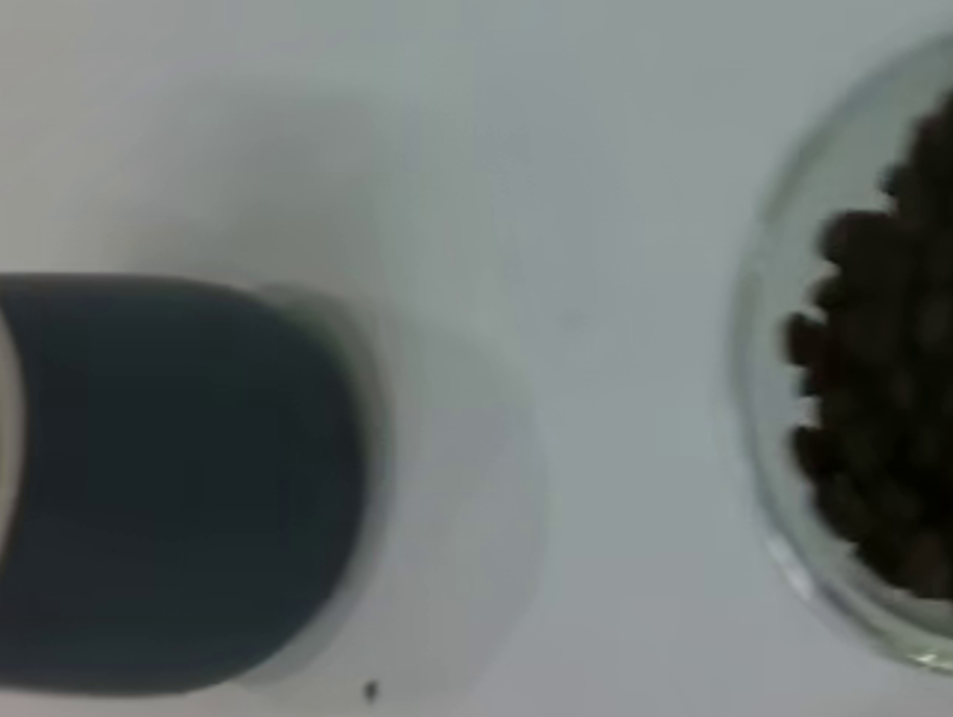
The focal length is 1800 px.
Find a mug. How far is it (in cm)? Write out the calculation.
Pixel: (90, 481)
Edge pixels: (74, 692), (106, 276)
Apparent size = √((106 - 74)² + (692 - 276)²) = 417 px
Real size ≈ 8.6 cm
Depth = focal length · real size / apparent size = 1800 · 8.6 / 417 = 37.1 cm
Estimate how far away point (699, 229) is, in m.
0.369
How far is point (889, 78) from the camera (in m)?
0.258
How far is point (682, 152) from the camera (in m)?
0.376
